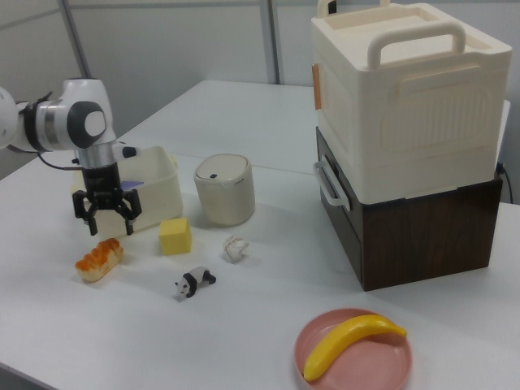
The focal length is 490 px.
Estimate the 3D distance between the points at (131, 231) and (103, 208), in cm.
7.9
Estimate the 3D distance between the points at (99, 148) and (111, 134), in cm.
4.3
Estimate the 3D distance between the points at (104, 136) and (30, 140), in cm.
14.6
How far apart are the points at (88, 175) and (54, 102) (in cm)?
17.8
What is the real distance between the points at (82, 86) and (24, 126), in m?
0.133
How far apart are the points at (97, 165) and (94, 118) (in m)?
0.118
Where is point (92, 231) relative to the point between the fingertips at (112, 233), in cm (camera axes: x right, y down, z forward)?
-4.4, -0.6, -0.7
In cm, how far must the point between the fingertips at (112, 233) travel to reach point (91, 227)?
4.8
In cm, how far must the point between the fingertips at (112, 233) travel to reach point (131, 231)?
5.1
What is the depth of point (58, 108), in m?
0.910
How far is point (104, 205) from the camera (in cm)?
109.0
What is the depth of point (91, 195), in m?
1.086
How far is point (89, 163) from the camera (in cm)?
102.3
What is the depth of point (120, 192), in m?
1.083
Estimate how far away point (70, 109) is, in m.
0.907
